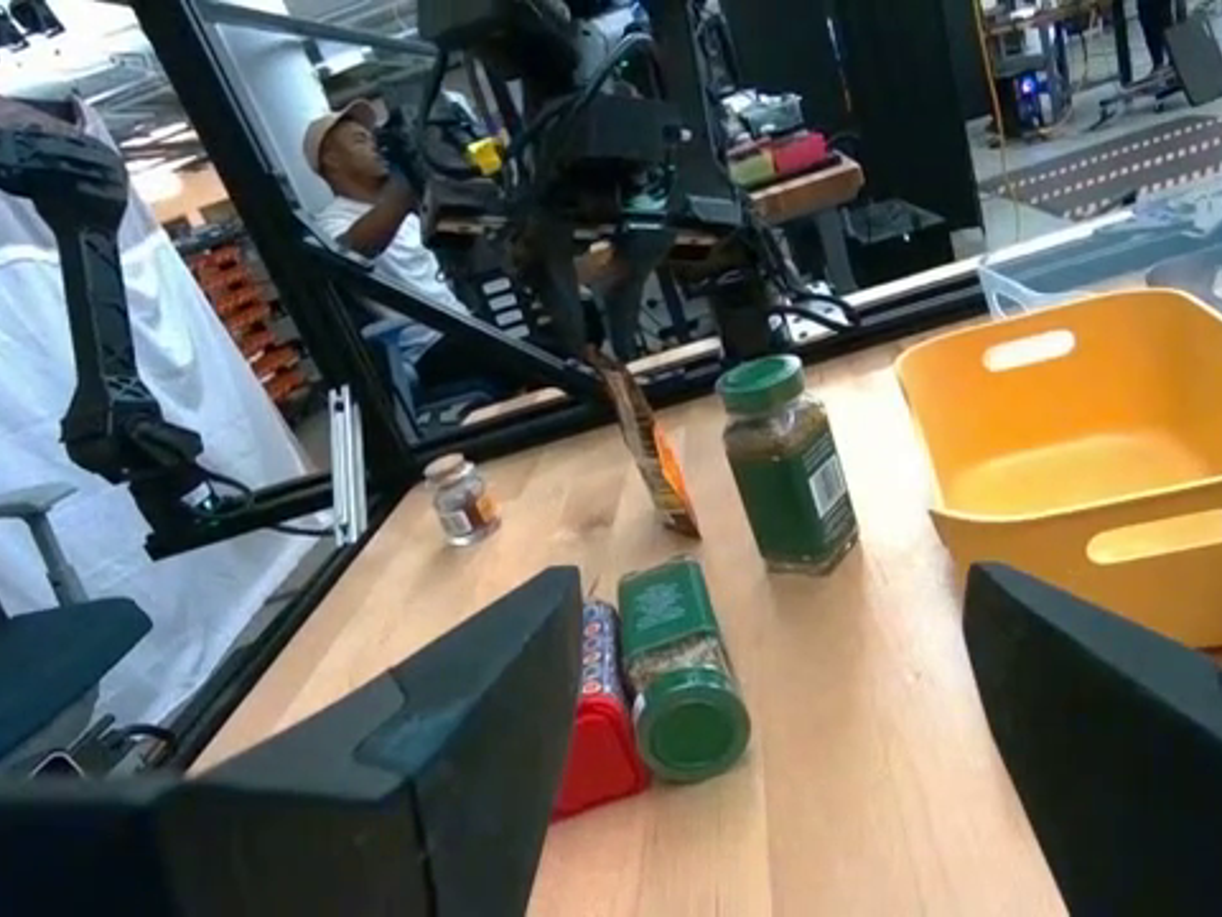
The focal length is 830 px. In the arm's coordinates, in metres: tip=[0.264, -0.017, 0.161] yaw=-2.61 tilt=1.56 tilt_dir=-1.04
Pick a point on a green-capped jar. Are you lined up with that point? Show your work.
Green-capped jar: at (691, 714)
Where the gripper would land if lowered straight down: below the picture
Gap right in the picture ≈ -0.054 m
Gap up in the picture ≈ 0.165 m
Picture right, in the arm's axes = (cos(yaw), sin(yaw)) = (cos(-2.61), sin(-2.61)) = (-0.862, -0.507)
Picture up, in the arm's axes = (-sin(yaw), cos(yaw)) = (0.507, -0.862)
Move = gap right × picture right + gap up × picture up = -0.054 × (-0.862, -0.507) + 0.165 × (0.507, -0.862) = (0.130, -0.115) m
Goal = tip + move = (0.264, -0.017) + (0.130, -0.115) = (0.394, -0.132) m
Distance to move = √(0.130² + (-0.115)²) = 0.174 m
Lined up (within 0.02 m)? 0.174 ≥ 0.02, so no
